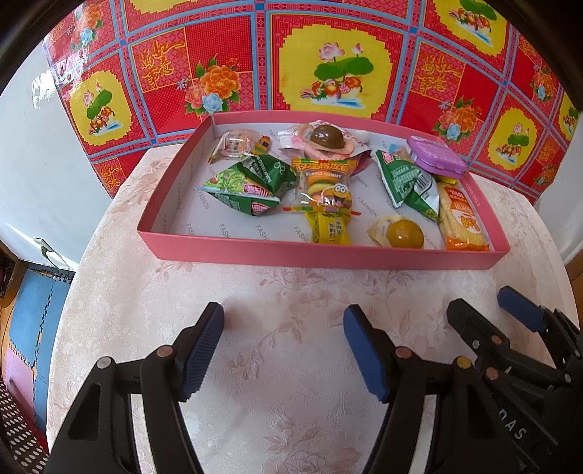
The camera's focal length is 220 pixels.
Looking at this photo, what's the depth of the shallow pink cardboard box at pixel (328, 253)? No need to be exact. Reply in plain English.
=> Judging by eye, the shallow pink cardboard box at pixel (328, 253) is 12 cm from the camera.
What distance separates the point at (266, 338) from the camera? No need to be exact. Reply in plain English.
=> Measured from the camera, the point at (266, 338) is 11 cm away.
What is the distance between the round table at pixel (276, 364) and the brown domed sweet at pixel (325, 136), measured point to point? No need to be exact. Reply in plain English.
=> Straight-line distance, the round table at pixel (276, 364) to the brown domed sweet at pixel (325, 136): 16 cm.
